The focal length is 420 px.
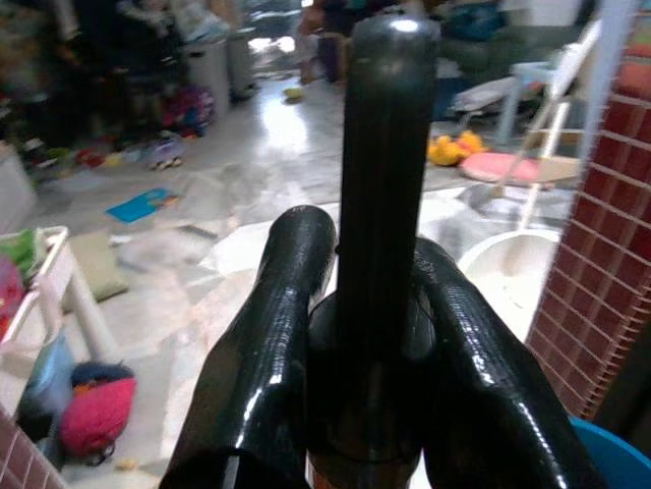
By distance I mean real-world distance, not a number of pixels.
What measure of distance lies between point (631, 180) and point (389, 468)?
0.645 m

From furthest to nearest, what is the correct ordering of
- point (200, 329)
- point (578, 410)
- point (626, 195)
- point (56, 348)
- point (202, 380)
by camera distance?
point (200, 329)
point (56, 348)
point (578, 410)
point (626, 195)
point (202, 380)

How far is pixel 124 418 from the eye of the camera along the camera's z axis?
3.034 feet

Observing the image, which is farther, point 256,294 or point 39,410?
point 39,410

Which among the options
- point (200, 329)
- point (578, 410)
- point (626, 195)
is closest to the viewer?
point (626, 195)

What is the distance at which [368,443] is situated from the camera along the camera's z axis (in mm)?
69

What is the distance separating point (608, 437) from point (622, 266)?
0.853 feet

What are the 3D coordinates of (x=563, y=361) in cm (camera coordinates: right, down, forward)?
(42.3, 21.2, 74.8)

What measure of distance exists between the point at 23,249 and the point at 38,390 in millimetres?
293

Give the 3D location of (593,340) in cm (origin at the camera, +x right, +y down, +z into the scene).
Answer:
(43.0, 15.7, 67.3)

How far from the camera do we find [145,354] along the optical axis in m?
1.116

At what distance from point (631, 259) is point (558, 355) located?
0.817ft

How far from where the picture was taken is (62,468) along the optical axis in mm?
870

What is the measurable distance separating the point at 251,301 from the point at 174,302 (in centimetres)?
132.5

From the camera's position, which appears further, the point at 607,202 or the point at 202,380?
the point at 607,202

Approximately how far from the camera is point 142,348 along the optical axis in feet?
3.724

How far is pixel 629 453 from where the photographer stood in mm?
605

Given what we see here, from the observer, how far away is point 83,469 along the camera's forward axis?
865mm

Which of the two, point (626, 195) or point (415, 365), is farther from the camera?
point (626, 195)

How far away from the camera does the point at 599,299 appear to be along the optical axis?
64.6cm

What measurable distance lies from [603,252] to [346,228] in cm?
69.7

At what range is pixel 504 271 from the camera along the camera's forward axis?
47.97 inches

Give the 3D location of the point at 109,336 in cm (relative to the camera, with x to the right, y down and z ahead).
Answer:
(-56.1, 23.8, 106.2)
